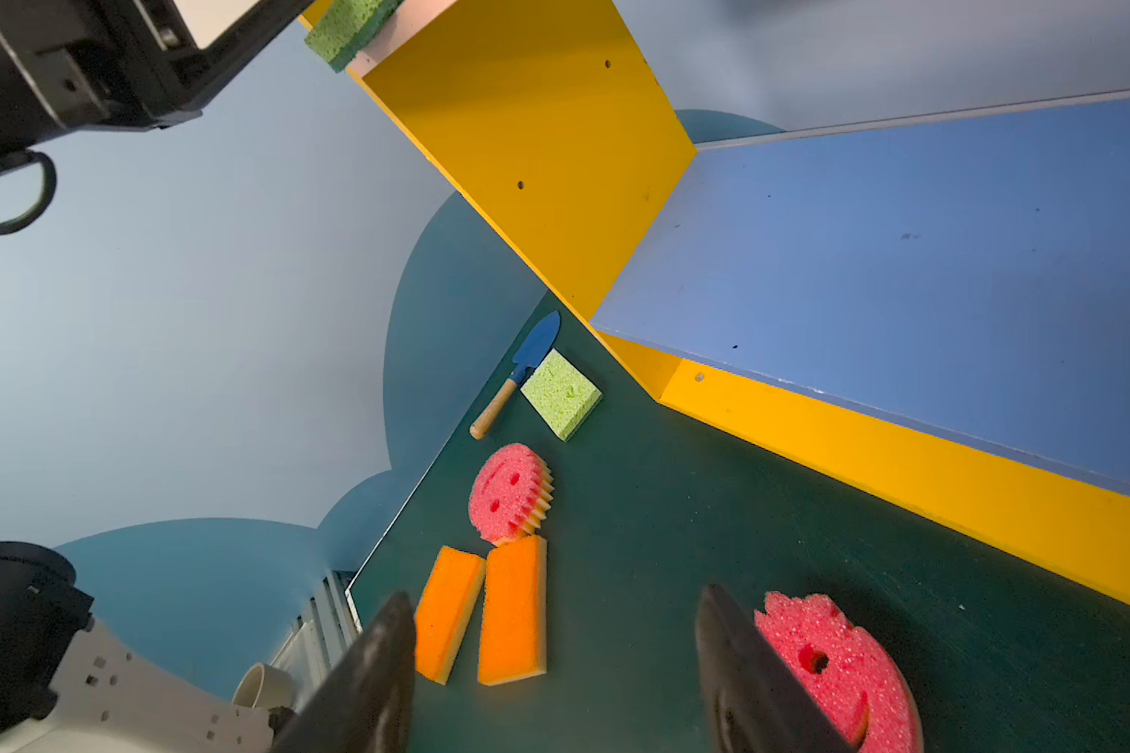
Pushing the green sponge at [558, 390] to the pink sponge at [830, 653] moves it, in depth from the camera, closer
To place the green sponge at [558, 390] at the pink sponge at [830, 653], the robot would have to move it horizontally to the right in the image.
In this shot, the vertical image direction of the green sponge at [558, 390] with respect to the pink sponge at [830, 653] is up.
